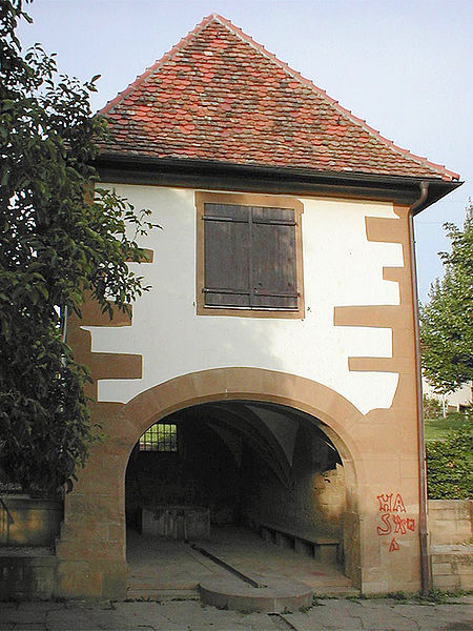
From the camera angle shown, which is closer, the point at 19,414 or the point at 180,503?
the point at 19,414

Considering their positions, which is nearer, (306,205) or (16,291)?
(16,291)

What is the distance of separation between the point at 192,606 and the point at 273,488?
578 cm

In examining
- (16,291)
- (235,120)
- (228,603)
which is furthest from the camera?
(235,120)

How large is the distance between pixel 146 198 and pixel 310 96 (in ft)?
10.9

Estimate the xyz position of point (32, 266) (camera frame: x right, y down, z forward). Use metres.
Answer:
(-1.51, -0.36, 6.19)

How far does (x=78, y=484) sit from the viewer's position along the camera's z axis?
32.4 feet

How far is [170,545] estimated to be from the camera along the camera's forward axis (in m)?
14.7

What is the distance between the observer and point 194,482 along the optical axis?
59.4 feet

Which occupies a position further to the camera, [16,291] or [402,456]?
[402,456]

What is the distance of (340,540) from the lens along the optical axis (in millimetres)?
12234

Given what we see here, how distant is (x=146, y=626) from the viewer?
872cm

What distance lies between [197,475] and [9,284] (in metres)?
12.7

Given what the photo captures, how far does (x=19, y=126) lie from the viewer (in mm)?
6340

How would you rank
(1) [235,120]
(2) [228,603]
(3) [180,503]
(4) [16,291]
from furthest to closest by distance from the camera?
(3) [180,503] > (1) [235,120] > (2) [228,603] > (4) [16,291]

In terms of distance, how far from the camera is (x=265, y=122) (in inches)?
459

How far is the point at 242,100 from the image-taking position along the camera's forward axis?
39.2ft

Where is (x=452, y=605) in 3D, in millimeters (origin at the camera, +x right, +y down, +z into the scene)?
(2597, 3481, 10070)

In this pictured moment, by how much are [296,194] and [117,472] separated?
4268mm

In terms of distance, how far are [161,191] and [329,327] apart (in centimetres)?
279

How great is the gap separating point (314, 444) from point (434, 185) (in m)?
4.52

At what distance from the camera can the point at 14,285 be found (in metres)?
5.99

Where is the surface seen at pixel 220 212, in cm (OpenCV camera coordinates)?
(-21, -132, 1083)
